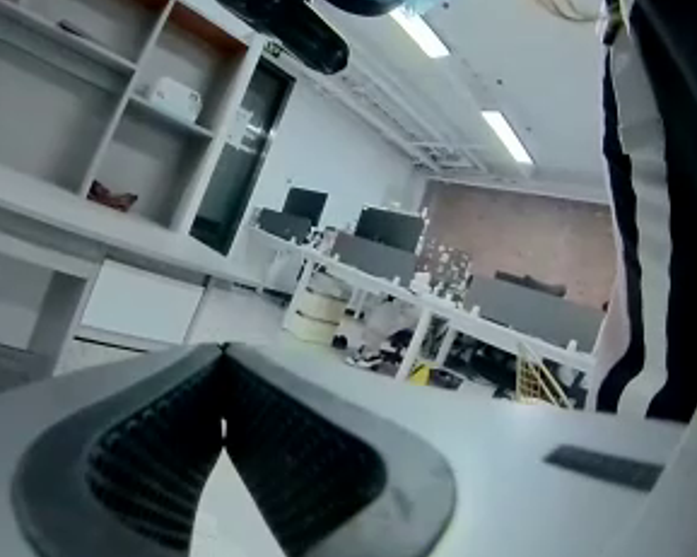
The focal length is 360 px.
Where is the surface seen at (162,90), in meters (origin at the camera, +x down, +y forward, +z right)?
(-0.448, 0.714, -0.431)

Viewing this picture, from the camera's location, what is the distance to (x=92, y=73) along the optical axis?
2.051 feet

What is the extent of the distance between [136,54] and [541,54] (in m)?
3.176

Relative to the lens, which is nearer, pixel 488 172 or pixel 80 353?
pixel 80 353

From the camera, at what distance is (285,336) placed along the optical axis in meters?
3.289

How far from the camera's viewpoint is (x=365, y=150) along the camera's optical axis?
16.041ft

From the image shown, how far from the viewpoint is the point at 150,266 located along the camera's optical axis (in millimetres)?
551

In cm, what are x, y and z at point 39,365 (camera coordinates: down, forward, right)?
(22.3, 58.3, -59.4)

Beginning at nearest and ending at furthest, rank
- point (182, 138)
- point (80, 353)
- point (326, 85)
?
1. point (80, 353)
2. point (182, 138)
3. point (326, 85)

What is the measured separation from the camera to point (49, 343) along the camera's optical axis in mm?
564

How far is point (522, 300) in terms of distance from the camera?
90.38 inches

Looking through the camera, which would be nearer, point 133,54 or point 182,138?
point 133,54

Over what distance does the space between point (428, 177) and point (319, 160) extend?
2148 millimetres

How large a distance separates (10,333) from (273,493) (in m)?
1.033

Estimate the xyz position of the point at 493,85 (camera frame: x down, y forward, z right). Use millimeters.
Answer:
(-1755, 3356, 1523)

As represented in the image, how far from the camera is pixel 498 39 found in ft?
8.717

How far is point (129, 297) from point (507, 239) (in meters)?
5.222

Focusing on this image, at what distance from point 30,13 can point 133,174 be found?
0.486 meters

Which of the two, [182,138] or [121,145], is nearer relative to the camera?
[121,145]

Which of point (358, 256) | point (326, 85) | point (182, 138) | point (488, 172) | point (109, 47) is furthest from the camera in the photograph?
point (488, 172)

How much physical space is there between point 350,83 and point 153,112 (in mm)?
3825

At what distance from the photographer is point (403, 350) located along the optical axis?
3.500 m

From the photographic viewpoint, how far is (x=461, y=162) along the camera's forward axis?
5.095m
